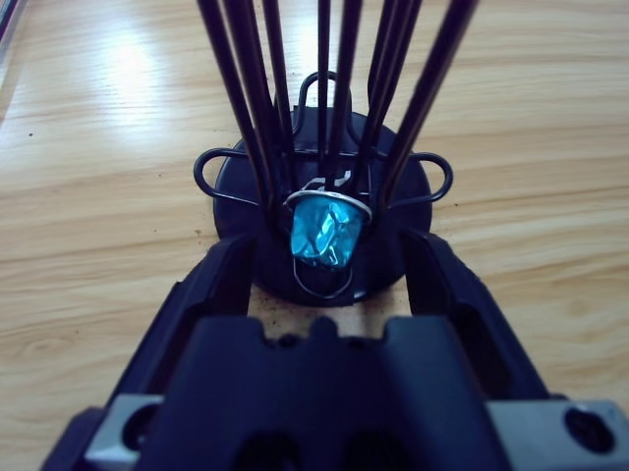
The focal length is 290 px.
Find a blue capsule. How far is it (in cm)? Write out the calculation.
Pixel: (324, 235)
Edges: (307, 263), (335, 192)
Span in pixels = sqrt((335 - 307)^2 + (263 - 192)^2) = 76 px
Physical span: about 2.9 cm
Distance from the camera = focal length * physical span / span in pixels = 290 * 2.9 / 76 = 11.1 cm
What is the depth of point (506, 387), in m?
0.063
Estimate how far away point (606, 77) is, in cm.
19.3
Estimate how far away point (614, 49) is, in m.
0.202
